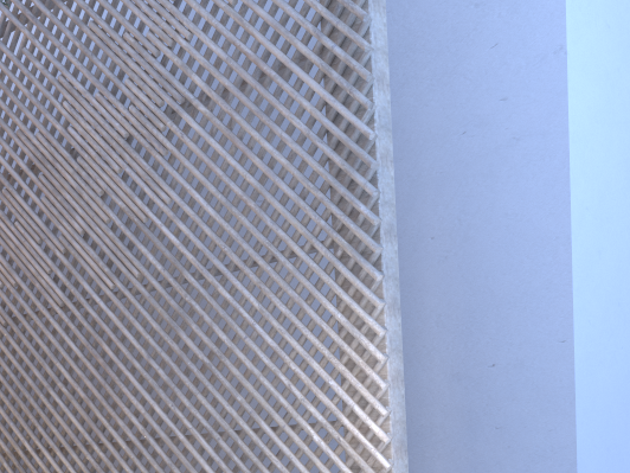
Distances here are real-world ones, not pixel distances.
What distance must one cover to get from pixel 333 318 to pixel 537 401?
1.14 m

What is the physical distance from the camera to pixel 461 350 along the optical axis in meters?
5.16

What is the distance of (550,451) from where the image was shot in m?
4.74

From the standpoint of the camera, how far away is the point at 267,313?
4.61 m

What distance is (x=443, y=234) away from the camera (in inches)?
210

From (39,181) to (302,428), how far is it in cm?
222

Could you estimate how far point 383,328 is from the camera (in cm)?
425

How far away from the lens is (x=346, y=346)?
14.2 feet

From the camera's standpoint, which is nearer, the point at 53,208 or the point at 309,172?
the point at 53,208

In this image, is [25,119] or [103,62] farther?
[25,119]

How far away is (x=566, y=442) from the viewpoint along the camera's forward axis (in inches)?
185

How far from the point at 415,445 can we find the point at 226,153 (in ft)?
5.81

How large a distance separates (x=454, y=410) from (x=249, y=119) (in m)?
1.73

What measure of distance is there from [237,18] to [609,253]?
2044 mm

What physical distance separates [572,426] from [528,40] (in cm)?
176

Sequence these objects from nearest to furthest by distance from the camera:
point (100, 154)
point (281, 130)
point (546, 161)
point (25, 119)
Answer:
point (281, 130)
point (546, 161)
point (100, 154)
point (25, 119)

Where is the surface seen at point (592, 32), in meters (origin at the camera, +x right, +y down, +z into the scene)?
(1.26, -0.85, 5.21)

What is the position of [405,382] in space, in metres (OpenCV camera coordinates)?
(0.50, 0.76, 5.37)

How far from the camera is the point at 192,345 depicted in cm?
486

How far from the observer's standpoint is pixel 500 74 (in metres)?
5.23

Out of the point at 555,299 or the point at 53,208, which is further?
the point at 53,208

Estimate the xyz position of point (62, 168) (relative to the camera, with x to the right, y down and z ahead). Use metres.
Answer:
(-1.35, -0.34, 5.55)

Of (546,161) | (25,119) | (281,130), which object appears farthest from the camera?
(25,119)
